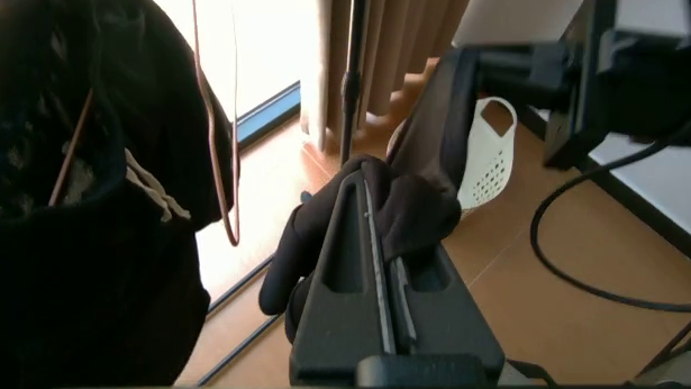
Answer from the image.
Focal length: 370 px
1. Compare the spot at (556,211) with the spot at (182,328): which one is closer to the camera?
spot at (182,328)
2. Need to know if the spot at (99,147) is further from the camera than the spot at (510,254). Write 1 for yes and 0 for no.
0
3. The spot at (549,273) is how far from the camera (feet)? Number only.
4.4
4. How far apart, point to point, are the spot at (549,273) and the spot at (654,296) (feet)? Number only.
1.2
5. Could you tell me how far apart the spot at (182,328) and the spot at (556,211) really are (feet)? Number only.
4.8
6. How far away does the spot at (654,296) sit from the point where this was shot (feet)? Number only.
4.3
